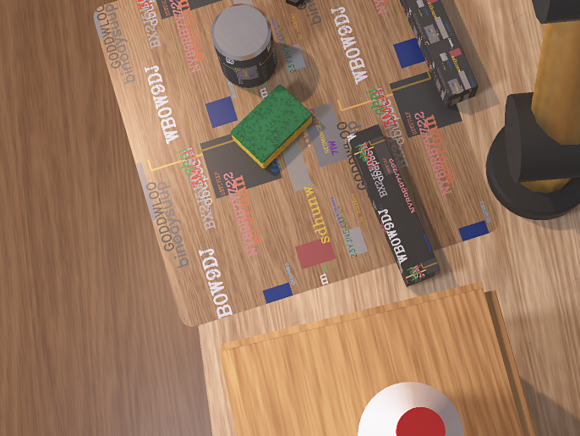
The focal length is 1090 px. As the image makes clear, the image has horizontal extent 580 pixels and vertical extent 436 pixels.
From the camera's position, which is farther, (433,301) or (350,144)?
(350,144)

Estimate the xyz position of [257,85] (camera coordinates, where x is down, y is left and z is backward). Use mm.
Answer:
(-172, 42, -1419)

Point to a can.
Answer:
(244,45)

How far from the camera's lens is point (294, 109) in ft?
4.532

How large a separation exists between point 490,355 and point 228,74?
57.6 cm

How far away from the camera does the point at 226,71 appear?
139.0cm

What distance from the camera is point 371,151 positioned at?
1359 millimetres

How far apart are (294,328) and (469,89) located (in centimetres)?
50.6

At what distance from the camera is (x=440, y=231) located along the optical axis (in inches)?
54.00

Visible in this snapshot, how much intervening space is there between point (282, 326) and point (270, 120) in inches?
10.23

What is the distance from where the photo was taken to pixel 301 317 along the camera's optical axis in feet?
4.457

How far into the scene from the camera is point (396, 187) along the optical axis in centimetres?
134.7

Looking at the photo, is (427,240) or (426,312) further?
(427,240)

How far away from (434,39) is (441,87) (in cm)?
6.2

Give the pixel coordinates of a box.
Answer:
(392,206)

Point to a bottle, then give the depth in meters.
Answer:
(410,431), 0.674 meters

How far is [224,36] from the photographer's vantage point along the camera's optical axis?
4.349 ft

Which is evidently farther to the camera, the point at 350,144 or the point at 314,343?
the point at 350,144

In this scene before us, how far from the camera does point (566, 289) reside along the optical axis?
53.07 inches

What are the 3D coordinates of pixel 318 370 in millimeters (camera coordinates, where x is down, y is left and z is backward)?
(138, -26, -984)
